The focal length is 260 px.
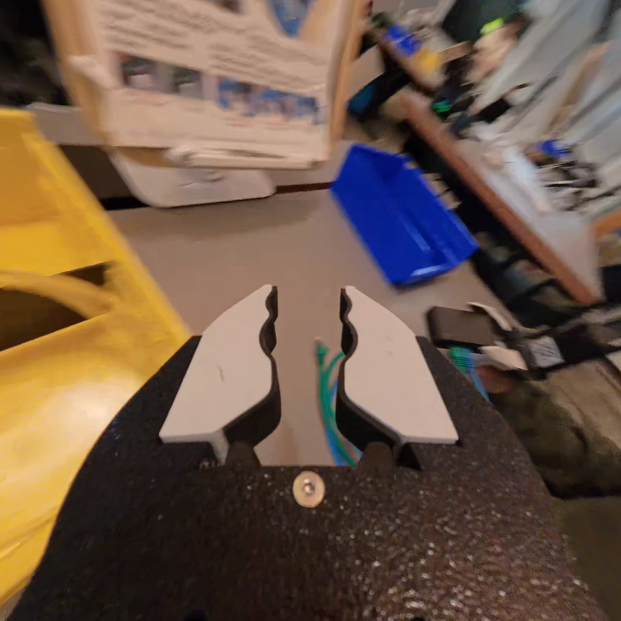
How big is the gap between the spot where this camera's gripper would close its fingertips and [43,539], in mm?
204

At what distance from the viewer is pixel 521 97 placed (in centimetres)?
467.6

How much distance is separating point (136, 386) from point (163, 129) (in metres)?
0.247

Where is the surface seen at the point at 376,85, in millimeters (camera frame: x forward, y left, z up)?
(2965, -749, 2556)

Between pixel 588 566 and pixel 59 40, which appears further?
pixel 588 566

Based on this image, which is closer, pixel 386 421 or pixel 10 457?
pixel 386 421

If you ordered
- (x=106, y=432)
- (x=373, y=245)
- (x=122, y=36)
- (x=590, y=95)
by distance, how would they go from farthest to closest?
(x=590, y=95), (x=373, y=245), (x=122, y=36), (x=106, y=432)

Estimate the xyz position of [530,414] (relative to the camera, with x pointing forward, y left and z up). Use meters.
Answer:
(0.417, -0.352, -0.166)

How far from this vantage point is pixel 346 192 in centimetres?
55.1

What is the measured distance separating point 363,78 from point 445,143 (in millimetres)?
3007

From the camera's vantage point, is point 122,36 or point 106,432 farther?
point 122,36

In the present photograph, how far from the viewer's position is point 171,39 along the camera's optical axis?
0.747 feet

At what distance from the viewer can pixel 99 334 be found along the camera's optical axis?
248 mm

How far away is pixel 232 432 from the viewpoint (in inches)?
2.51

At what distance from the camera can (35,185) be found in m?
0.249

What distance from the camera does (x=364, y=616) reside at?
0.036m

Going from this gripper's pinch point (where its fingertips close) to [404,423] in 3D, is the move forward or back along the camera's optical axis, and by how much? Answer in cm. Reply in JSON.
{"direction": "back", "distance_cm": 7.9}

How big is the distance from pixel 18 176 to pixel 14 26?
5.921 ft

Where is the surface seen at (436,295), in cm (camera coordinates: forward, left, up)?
(58.6, -28.3, 3.4)

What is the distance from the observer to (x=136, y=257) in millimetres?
305

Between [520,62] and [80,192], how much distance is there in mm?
7240

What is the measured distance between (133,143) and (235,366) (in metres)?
0.273

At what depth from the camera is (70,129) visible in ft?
1.138

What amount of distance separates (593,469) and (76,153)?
2.854 feet

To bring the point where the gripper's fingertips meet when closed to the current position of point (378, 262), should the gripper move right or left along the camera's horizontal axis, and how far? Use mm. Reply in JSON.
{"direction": "right", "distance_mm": 139}

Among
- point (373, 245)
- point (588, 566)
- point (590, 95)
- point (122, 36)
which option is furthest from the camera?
point (590, 95)

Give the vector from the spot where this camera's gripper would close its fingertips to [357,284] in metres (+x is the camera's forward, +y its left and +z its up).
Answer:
(0.331, -0.086, 0.036)
